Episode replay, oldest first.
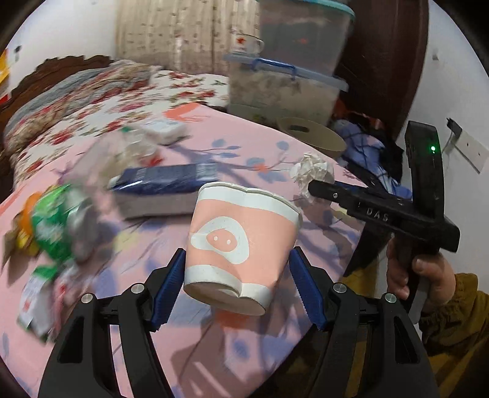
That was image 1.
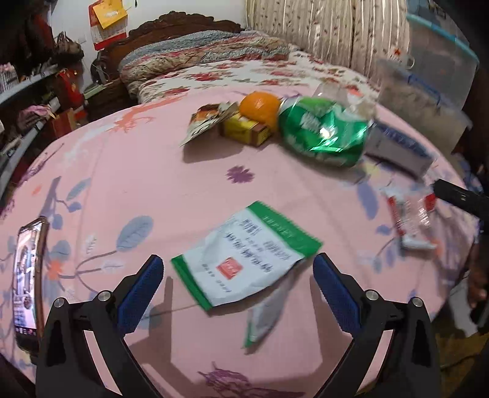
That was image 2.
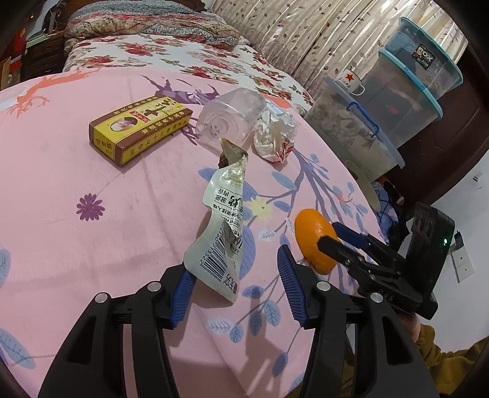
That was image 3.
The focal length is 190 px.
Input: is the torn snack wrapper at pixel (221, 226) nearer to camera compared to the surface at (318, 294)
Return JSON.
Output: {"result": false}
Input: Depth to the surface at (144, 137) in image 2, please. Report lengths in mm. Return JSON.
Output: {"result_mm": 250}
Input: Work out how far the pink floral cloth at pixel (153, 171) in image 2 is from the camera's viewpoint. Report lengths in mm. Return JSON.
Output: {"result_mm": 196}
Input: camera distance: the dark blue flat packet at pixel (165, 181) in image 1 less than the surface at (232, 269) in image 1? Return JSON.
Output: {"result": false}
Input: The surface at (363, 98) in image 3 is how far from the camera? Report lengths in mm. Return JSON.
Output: {"result_mm": 557}
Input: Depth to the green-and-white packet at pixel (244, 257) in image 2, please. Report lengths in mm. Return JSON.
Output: {"result_mm": 124}
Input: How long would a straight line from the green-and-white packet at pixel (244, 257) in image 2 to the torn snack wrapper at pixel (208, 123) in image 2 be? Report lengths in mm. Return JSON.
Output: {"result_mm": 164}
